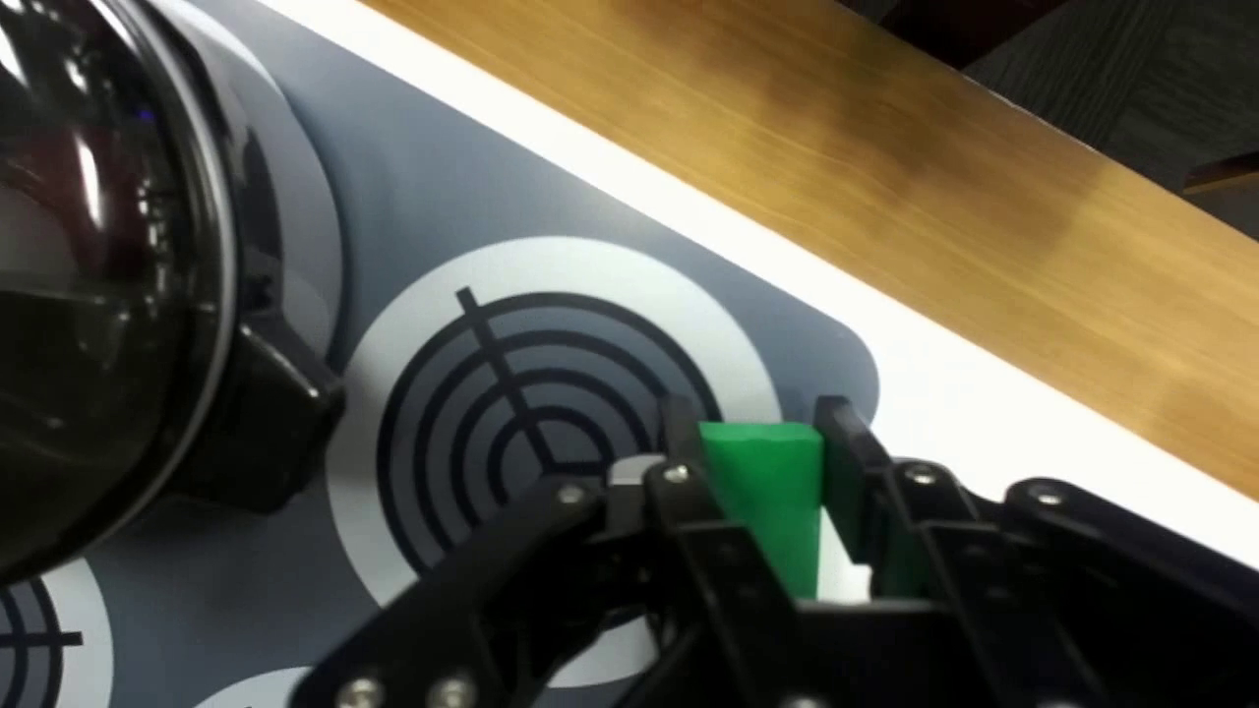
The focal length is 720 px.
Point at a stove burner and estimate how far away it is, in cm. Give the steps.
Location: (553, 382)
Opposite edges: (377, 464), (650, 322)
Span in the image = √((650 − 377)² + (464 − 322)²) = 308 px
True span ≈ 8.0 cm
Depth = focal length × true span ÷ span in the image = 720 × 8.0 ÷ 308 = 18.7 cm
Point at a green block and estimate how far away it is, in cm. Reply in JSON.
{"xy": [762, 455], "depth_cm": 16.0}
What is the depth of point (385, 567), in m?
0.19
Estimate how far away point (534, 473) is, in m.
0.19
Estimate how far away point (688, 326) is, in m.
0.18
